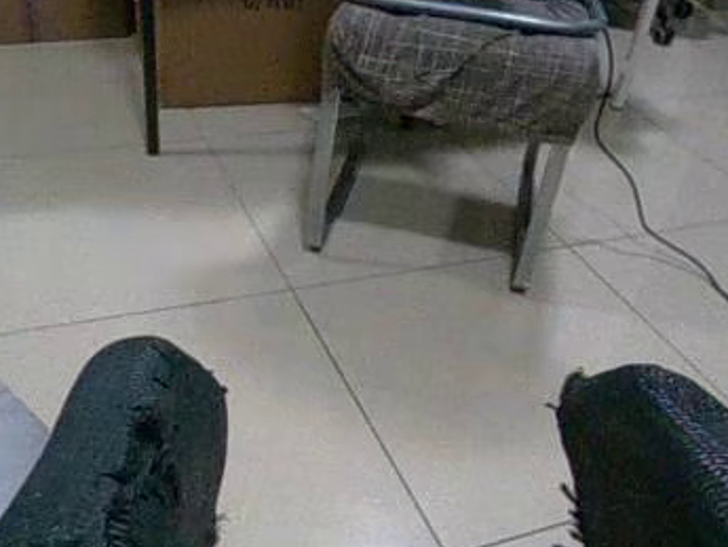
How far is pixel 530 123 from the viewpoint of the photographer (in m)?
1.25

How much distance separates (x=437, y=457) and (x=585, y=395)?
3.442ft

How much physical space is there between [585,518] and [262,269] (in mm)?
1332

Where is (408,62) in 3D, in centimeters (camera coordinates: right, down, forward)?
(6.1, -29.6, 123.6)

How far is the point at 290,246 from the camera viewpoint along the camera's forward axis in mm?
1474

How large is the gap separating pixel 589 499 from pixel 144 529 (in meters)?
0.05

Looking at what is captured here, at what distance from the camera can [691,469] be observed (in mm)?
74

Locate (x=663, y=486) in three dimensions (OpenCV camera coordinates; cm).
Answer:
(2.6, 1.9, 7.5)

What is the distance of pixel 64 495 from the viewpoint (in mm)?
65

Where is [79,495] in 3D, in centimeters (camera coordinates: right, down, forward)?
(-2.2, 1.7, 6.5)

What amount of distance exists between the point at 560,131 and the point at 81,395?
1.23 metres

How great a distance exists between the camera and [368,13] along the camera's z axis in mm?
1257

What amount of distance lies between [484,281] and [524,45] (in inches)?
15.71

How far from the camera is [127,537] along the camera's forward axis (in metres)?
0.06

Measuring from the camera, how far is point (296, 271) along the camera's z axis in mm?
1413

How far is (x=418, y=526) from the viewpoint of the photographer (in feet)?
3.37

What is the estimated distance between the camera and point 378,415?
117.0cm
